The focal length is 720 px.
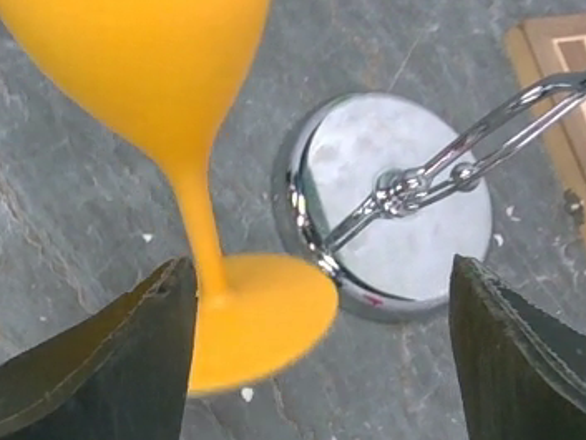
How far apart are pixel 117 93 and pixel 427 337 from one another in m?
0.306

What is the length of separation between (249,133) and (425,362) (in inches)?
6.79

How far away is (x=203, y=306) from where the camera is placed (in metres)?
0.218

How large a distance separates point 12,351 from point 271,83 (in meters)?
0.214

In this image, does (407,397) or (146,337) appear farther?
(407,397)

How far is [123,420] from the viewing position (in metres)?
0.097

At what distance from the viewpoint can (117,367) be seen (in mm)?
94

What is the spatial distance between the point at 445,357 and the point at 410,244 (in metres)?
0.073

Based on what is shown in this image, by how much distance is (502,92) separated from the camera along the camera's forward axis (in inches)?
20.50

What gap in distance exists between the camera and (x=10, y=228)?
36.4cm

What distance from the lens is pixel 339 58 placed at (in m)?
0.473

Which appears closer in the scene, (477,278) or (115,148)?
(477,278)

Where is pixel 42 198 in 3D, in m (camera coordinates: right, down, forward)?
(-0.128, -0.011, 0.374)

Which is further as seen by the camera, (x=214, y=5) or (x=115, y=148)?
(x=115, y=148)

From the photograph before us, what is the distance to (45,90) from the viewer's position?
39.1 cm

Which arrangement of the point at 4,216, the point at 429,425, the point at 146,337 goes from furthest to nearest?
the point at 429,425 > the point at 4,216 > the point at 146,337

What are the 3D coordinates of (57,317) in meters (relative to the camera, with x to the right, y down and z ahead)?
(-0.115, 0.048, 0.360)

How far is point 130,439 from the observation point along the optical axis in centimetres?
9.9

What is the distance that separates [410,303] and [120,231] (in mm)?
168

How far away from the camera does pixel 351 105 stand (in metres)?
0.441

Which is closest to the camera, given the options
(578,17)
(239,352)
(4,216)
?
(239,352)

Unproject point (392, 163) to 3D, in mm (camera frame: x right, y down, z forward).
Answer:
(62, -35, 438)

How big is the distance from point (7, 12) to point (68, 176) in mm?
227
